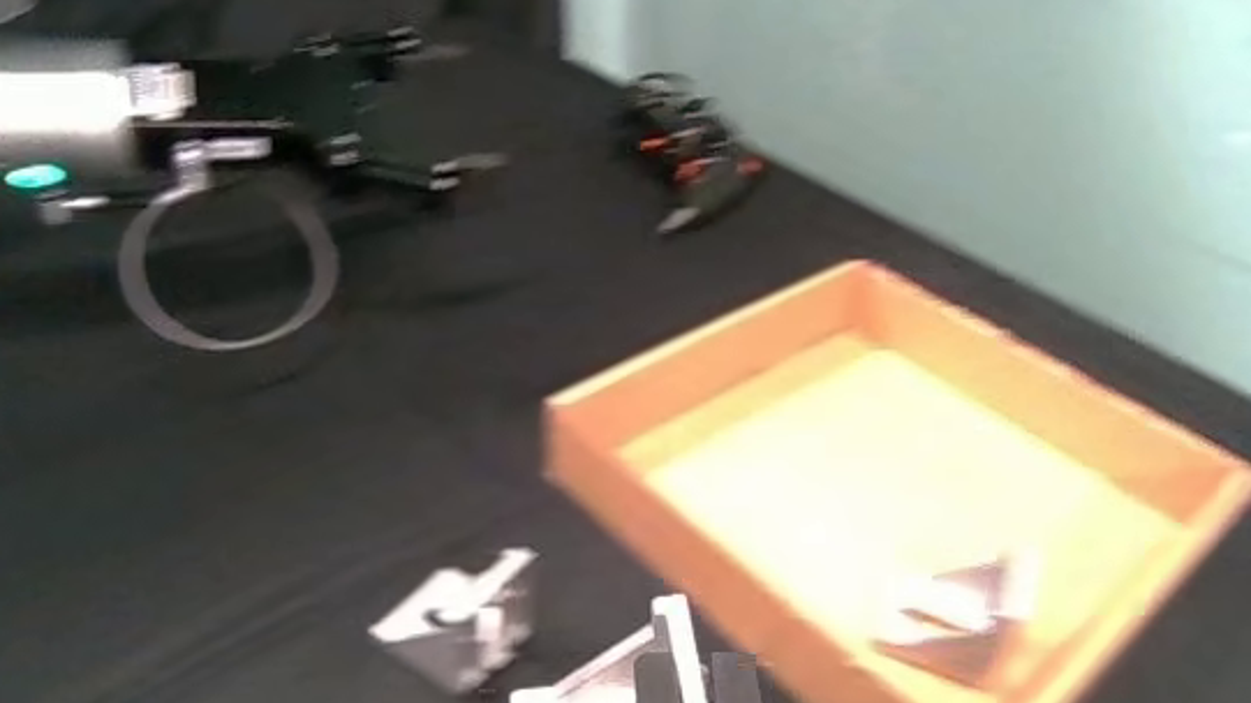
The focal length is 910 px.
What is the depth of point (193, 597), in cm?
32.0
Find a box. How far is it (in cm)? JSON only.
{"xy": [849, 431], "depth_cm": 41.7}
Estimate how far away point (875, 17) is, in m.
0.889
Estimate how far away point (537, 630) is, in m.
0.319
